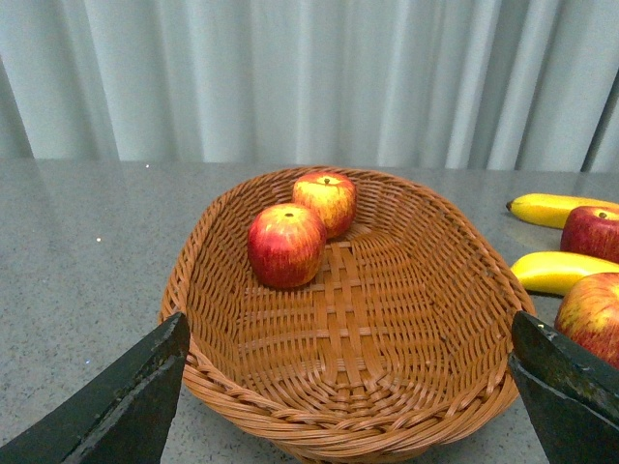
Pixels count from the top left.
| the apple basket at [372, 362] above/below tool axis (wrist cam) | 5.6 inches down |
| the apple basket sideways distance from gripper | 1.4 inches to the right |
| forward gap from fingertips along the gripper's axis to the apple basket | 4.4 inches |
